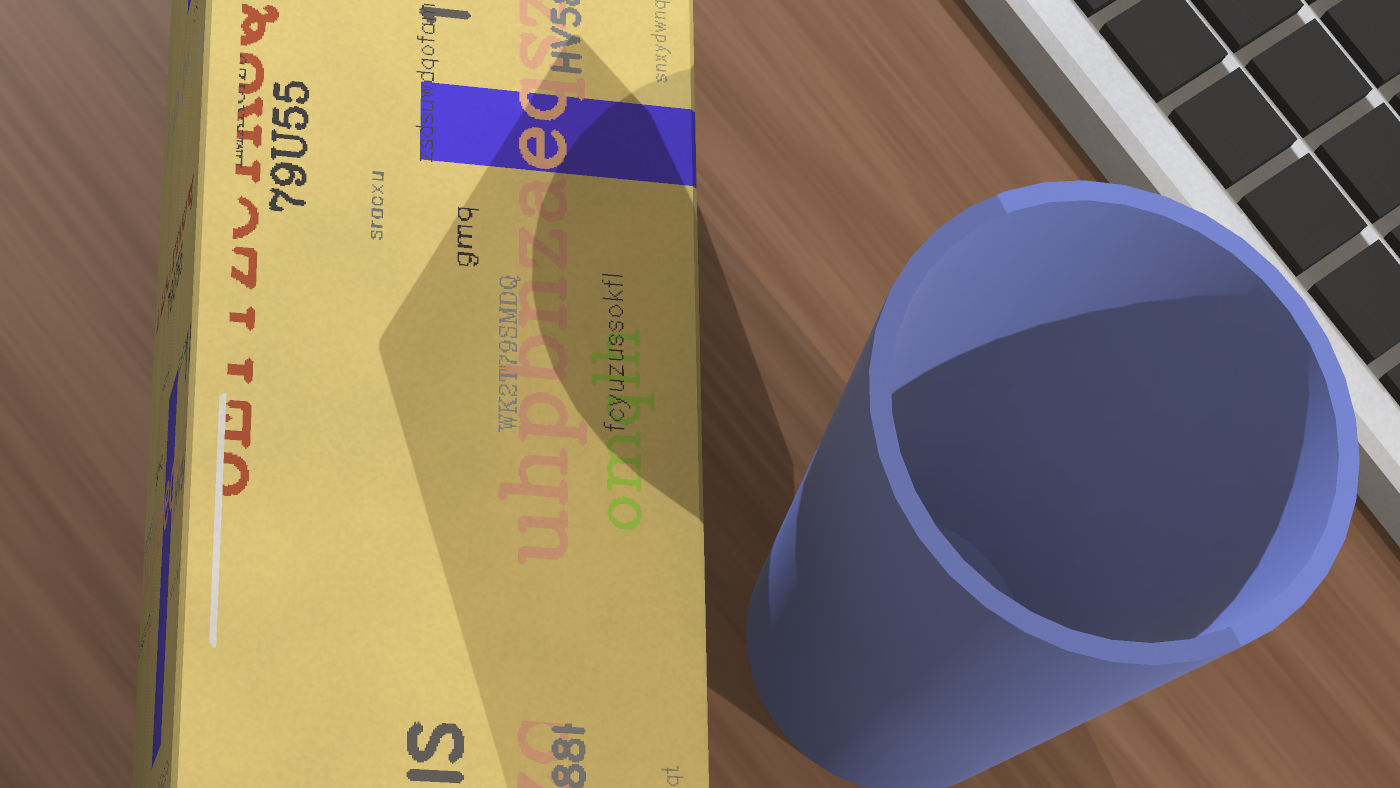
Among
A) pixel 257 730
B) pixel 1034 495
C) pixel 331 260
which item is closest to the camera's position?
pixel 257 730

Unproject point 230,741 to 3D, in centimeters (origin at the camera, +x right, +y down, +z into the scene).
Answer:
(-6.1, 4.5, 42.2)

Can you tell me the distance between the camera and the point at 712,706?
50.8 cm

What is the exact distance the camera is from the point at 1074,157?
564 millimetres

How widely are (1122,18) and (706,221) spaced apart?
0.266 feet

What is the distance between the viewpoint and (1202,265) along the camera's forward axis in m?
0.45

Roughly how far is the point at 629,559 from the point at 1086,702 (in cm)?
6.5

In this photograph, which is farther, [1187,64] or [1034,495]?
[1187,64]

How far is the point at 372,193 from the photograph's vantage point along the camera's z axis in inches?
18.01

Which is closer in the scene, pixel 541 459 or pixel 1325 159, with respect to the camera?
pixel 541 459

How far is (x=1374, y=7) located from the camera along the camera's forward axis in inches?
22.49

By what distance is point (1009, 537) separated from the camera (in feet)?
1.70

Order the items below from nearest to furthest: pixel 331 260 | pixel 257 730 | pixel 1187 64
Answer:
pixel 257 730, pixel 331 260, pixel 1187 64

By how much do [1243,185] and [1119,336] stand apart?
0.09 meters

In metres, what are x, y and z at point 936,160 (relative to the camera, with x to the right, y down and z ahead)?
(0.040, -0.040, 0.557)

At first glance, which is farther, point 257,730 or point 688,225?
point 688,225

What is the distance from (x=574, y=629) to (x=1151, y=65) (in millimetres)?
172

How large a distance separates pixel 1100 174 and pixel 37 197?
18.1 cm

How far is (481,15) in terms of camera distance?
0.47 metres

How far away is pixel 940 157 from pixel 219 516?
0.17 m

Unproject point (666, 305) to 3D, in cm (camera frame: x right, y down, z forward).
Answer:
(-0.5, -1.3, 46.2)

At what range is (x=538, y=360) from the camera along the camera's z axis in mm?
454

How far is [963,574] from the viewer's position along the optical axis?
417 millimetres
